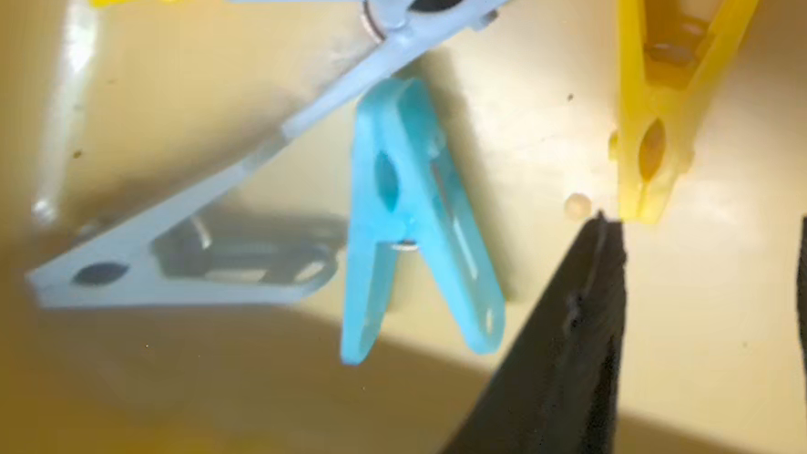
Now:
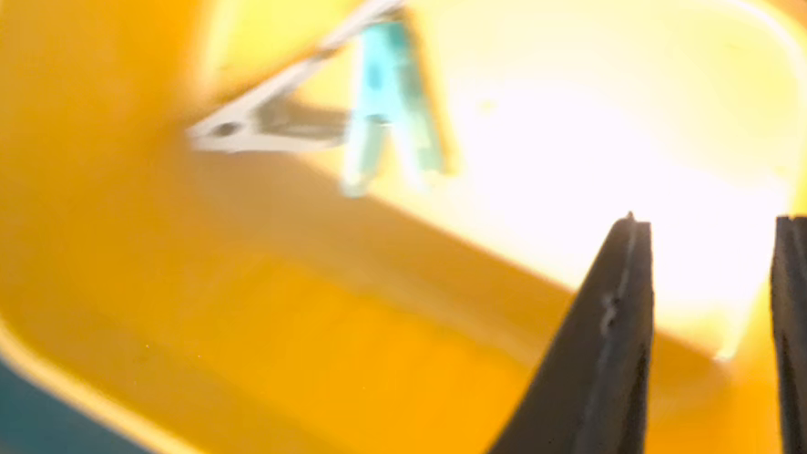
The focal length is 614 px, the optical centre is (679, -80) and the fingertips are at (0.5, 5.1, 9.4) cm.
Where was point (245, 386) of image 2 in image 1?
out of view
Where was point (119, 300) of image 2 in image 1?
out of view
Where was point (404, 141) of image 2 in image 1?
[441, 270]
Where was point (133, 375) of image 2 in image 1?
out of view
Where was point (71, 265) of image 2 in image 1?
out of view
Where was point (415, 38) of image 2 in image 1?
[447, 99]
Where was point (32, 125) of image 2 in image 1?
out of view
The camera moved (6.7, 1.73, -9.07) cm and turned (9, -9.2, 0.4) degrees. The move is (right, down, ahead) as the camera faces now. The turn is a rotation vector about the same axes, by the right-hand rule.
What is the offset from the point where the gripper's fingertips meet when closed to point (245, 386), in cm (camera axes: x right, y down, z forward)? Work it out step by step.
In image 1: out of view, so can't triangulate
Estimated depth ≈ 17.0 cm
Right of the camera ≈ -12.1 cm
Down from the camera ≈ 12.1 cm
From the fingertips = (right, down, depth) − fingertips = (-12.1, 12.1, 17.0) − (0.5, 5.1, 9.4) = (-12.6, 7.0, 7.6) cm
Is that point where the fingertips would close? no
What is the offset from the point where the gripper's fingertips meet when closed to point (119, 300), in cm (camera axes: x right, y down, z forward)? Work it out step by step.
In image 1: out of view, so can't triangulate
Estimated depth ≈ 18.0 cm
Right of the camera ≈ -16.5 cm
Down from the camera ≈ 10.4 cm
From the fingertips = (right, down, depth) − fingertips = (-16.5, 10.4, 18.0) − (0.5, 5.1, 9.4) = (-17.0, 5.3, 8.6) cm
Is that point where the fingertips would close? no
